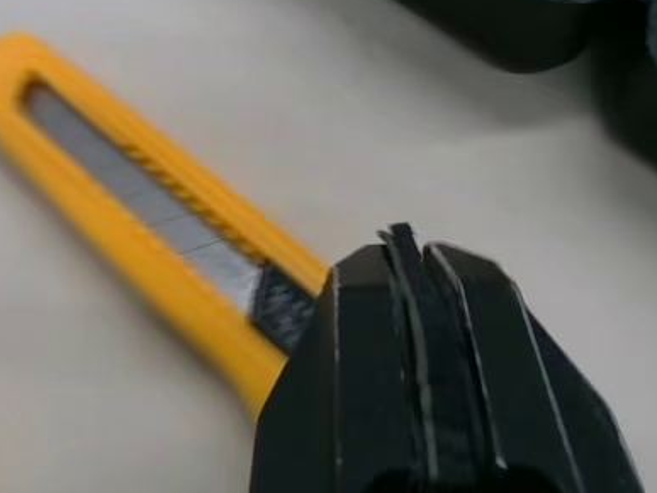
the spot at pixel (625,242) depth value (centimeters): 14.5
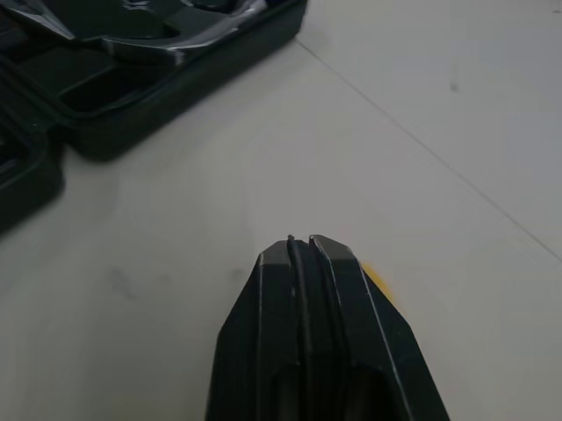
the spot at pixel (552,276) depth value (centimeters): 18.1
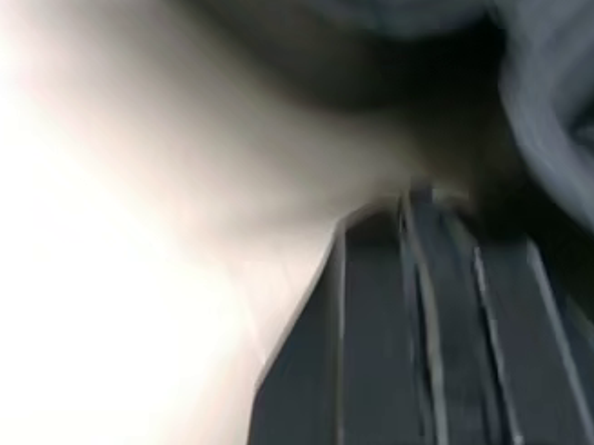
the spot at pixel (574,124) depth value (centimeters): 8.9
